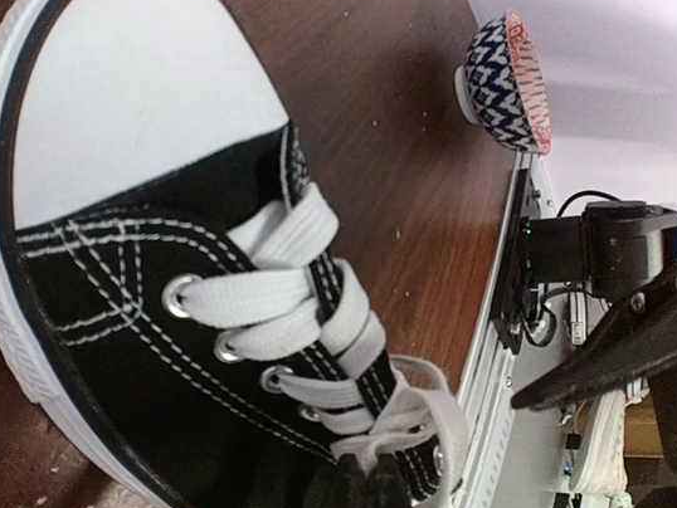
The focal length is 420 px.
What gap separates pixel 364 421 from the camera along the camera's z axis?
3.92 inches

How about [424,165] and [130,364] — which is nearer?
[130,364]

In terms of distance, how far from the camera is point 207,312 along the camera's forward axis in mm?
80

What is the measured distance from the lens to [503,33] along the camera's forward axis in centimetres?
24.1

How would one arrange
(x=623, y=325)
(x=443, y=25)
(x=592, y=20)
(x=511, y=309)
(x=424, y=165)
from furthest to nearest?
(x=592, y=20) → (x=511, y=309) → (x=443, y=25) → (x=424, y=165) → (x=623, y=325)

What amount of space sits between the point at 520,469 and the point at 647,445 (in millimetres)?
2599

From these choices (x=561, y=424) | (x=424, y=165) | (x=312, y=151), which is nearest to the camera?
(x=312, y=151)

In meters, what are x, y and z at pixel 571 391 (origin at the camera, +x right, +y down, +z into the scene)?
(0.049, 0.030, 0.078)

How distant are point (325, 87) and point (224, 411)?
140 millimetres

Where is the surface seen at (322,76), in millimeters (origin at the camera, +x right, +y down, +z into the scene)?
(-8, -78, 176)

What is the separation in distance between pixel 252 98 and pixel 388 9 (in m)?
0.186

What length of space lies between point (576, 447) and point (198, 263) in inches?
29.57

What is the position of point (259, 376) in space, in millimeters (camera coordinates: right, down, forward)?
(-19, 29, 96)

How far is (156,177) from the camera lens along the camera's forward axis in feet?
0.238

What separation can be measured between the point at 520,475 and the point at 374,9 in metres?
0.446

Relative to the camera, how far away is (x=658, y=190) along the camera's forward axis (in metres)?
0.485

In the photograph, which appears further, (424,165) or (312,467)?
(424,165)

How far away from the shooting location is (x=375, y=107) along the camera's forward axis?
20.8 cm

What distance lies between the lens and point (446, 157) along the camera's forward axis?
272mm

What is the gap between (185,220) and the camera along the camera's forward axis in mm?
76

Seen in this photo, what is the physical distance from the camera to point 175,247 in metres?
0.076

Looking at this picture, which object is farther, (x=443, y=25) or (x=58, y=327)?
(x=443, y=25)

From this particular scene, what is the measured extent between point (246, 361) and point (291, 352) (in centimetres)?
1.1
